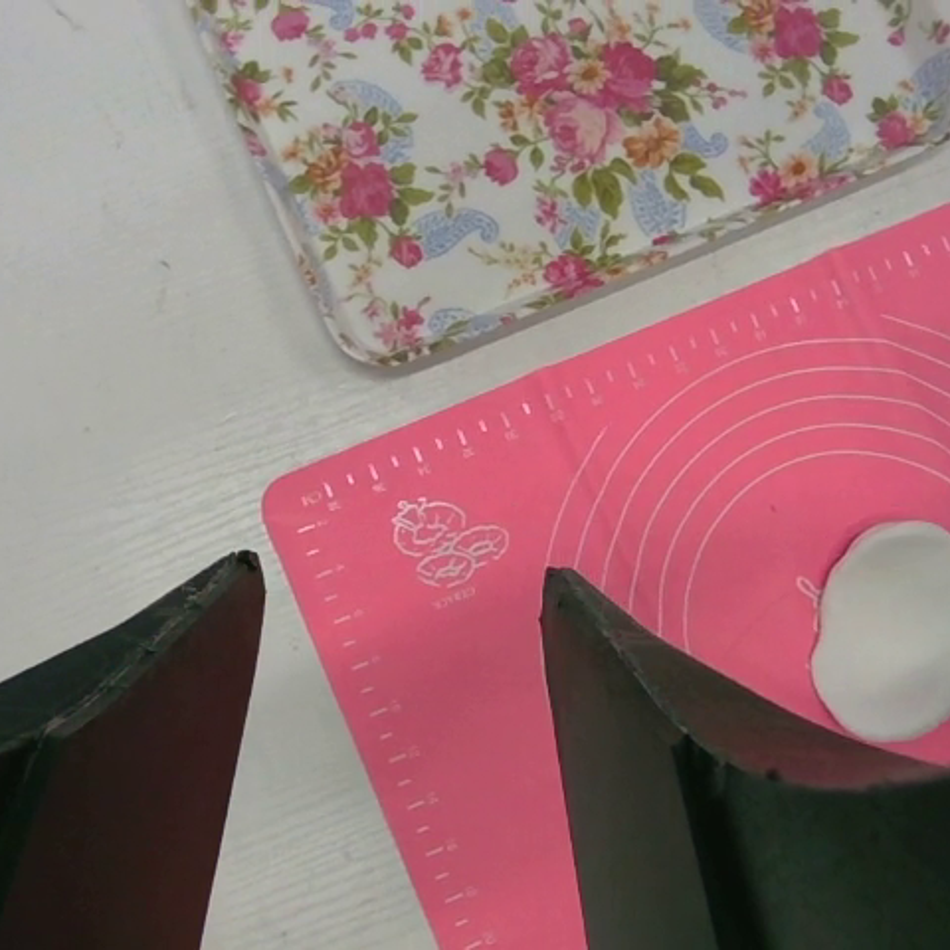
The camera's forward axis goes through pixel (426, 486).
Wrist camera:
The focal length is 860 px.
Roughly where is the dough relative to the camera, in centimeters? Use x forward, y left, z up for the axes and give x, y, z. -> (34.4, -19.0, -6.6)
